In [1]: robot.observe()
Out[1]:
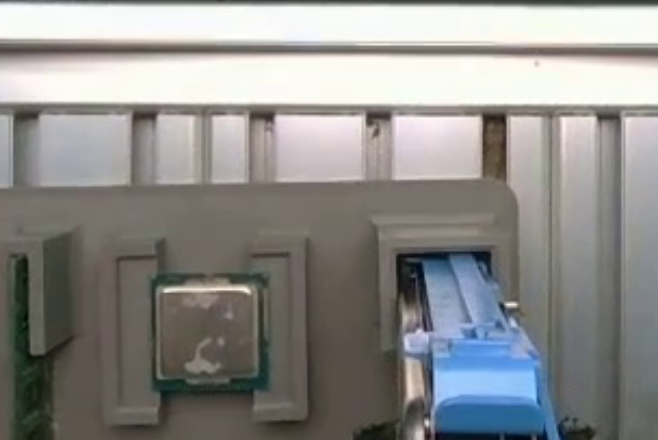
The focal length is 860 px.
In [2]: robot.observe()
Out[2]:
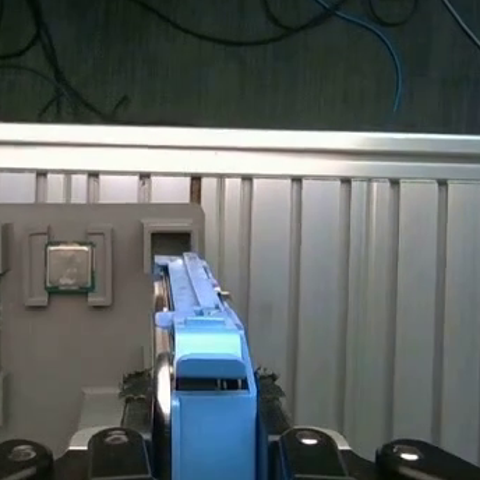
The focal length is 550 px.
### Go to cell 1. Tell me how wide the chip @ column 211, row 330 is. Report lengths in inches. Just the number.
1.4

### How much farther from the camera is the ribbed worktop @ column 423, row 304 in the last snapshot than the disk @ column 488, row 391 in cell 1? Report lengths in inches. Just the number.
12.0

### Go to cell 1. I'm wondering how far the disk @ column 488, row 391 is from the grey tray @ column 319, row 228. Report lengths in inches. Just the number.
6.2

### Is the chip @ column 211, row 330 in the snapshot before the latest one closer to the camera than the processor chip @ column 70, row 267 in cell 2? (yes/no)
yes

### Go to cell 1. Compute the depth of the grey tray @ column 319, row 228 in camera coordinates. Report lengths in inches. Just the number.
11.2

